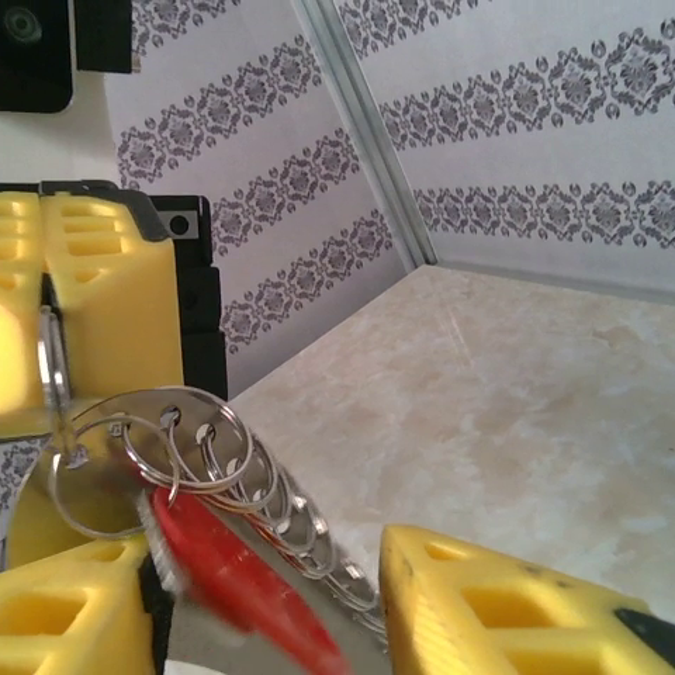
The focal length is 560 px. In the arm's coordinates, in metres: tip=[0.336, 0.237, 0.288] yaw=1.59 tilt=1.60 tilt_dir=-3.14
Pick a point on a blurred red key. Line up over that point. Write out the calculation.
Blurred red key: pixel (231, 577)
Going straight down, the gripper lands: below the image
Error right in the image ≈ -0.005 m
Error up in the image ≈ -0.008 m (measured in the arm's xy plane; from this camera angle, the point appears above the landing spot)
Image right, in the arm's axes = (cos(yaw), sin(yaw)) = (cos(1.59), sin(1.59)) = (-0.019, 1.000)
Image up, in the arm's axes = (-sin(yaw), cos(yaw)) = (-1.000, -0.019)
Move = error right × image right + error up × image up = -0.005 × (-0.019, 1.000) + (-0.008) × (-1.000, -0.019) = (0.008, -0.005) m
Target = tip + move = (0.336, 0.237) + (0.008, -0.005) = (0.344, 0.232) m
Length of the move = √(0.008² + (-0.005)²) = 0.009 m
Already lined up (within 0.02 m)? 0.009 < 0.02, so yes
